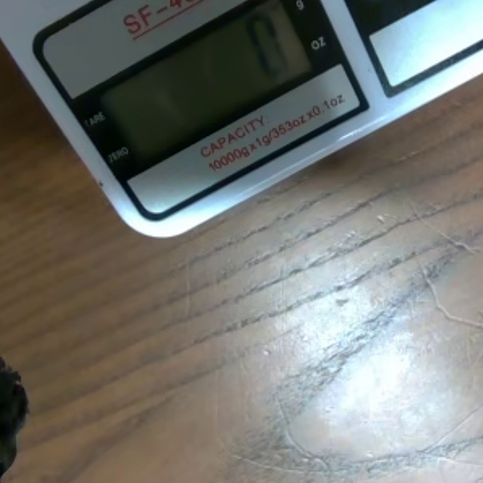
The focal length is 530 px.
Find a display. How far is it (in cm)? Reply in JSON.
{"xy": [198, 86], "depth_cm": 13.5}
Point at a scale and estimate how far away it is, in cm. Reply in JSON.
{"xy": [224, 39], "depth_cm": 13.2}
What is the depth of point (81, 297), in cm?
16.7
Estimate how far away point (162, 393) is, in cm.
17.6
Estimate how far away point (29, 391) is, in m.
0.174
